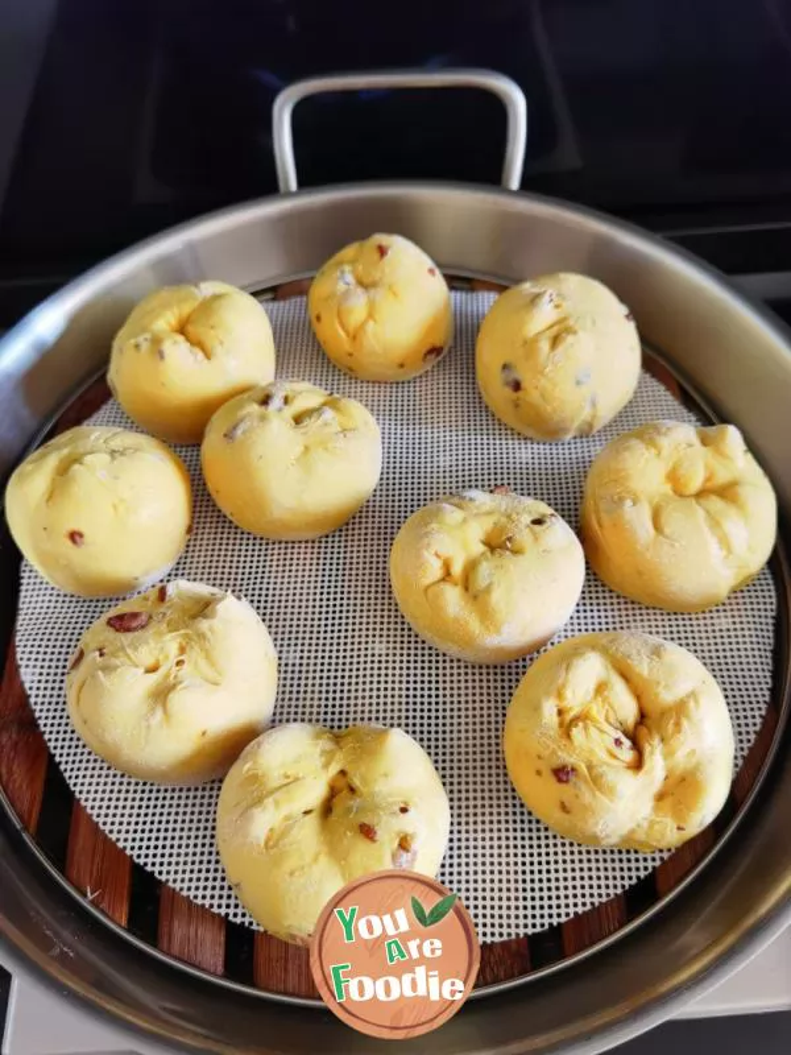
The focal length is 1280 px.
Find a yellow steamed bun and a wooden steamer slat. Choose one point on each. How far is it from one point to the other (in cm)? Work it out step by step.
Yellow steamed bun: at (324, 819), depth ≈ 38.2 cm
Wooden steamer slat: at (98, 867), depth ≈ 41.5 cm
Offset in the image plane ≈ 7.9 cm
Depth offset = 41.5 - 38.2 = 3.3 cm
Total distance = sqrt(offset in the image plane^2 + depth offset^2) = sqrt(7.9^2 + 3.3^2) = 8.6 cm
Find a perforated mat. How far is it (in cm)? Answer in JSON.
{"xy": [381, 646], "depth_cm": 44.3}
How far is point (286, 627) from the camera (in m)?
0.45
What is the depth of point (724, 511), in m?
0.43
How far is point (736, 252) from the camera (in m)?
0.61
